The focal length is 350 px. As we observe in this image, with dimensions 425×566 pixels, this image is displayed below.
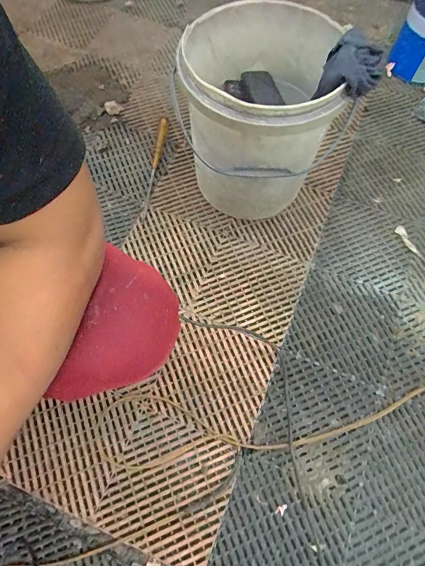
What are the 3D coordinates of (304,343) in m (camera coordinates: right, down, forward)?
(0.183, 0.121, 0.691)

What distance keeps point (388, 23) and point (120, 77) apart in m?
0.754

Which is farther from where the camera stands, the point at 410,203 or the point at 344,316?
the point at 410,203

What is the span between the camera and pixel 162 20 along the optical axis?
3.328ft

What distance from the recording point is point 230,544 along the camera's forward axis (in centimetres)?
56.0

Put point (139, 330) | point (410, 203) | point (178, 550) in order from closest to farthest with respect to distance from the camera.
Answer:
point (139, 330) → point (178, 550) → point (410, 203)

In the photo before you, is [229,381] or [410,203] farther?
[410,203]

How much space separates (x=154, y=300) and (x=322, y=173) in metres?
0.648

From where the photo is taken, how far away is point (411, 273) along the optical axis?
2.440ft

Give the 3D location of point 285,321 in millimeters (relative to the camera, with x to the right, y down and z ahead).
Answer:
(148, 79, 708)

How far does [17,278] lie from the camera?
261 millimetres

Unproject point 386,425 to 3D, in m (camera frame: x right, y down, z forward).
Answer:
(0.319, 0.262, 0.638)

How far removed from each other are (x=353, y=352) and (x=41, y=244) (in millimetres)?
612

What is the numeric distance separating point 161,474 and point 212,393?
0.161m

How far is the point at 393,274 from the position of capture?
2.433 feet

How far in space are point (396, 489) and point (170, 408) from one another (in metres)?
0.412

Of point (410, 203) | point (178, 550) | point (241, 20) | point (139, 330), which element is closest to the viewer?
point (139, 330)

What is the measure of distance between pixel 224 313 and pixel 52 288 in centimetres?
47.6

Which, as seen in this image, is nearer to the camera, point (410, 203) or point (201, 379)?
point (201, 379)

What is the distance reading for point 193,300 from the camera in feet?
2.371

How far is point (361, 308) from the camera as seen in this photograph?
717mm

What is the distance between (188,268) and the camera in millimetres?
748

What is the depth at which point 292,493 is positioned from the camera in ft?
1.932
